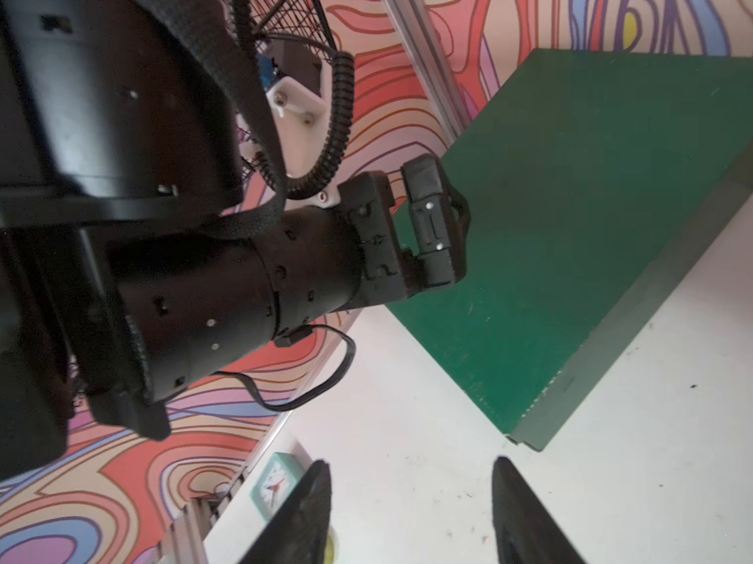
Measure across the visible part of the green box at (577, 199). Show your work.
Real size ≈ 34.3 cm
Edge pixels: (441, 366), (695, 56)
Apparent size = √((695 − 441)² + (366 − 56)²) = 401 px
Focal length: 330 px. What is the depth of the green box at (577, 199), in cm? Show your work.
Depth = focal length × real size / apparent size = 330 × 34.3 / 401 = 28.2 cm
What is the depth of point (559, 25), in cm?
37.6
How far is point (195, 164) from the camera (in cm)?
11.1
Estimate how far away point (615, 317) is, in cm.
25.3
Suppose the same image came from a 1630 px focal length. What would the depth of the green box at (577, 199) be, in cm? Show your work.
Depth = focal length × real size / apparent size = 1630 × 34.3 / 401 = 139.4 cm
